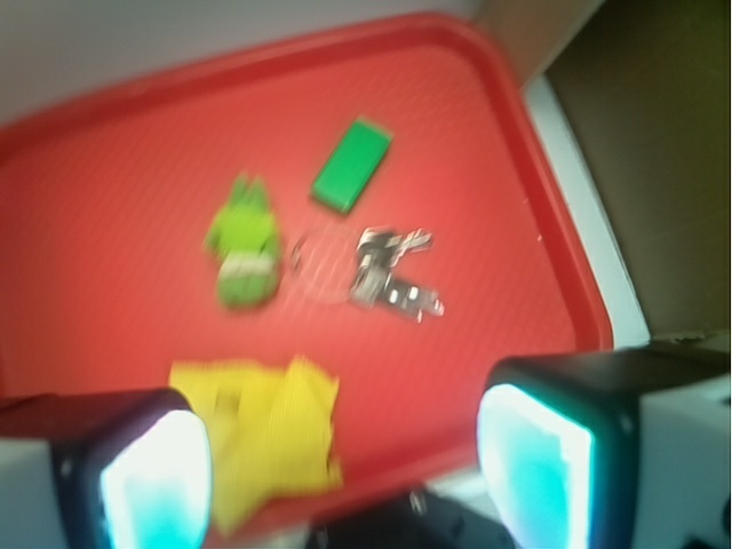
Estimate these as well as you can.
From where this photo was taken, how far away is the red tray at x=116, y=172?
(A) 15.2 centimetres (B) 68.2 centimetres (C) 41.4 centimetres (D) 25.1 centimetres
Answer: D
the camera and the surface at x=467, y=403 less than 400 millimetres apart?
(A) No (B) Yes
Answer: B
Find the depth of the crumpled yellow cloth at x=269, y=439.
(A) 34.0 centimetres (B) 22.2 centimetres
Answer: B
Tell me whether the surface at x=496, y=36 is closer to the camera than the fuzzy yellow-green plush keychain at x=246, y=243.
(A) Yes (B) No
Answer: B
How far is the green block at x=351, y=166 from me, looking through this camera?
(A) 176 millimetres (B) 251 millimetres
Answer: B
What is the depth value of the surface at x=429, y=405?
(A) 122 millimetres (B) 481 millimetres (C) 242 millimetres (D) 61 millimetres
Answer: C
